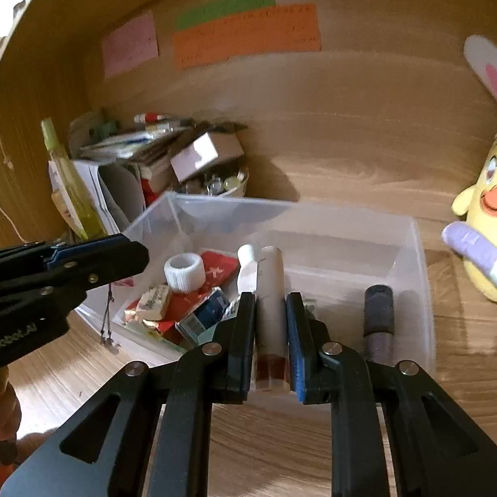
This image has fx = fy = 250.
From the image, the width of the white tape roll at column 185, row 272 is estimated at 3.8 cm.
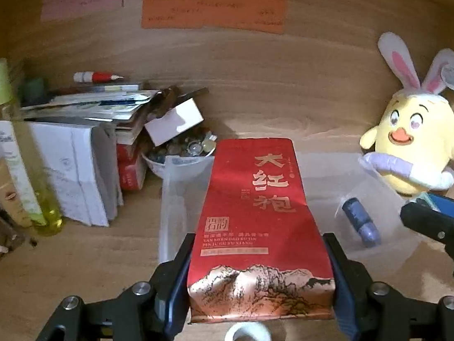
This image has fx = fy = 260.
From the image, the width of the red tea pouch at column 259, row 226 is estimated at 5.4 cm.
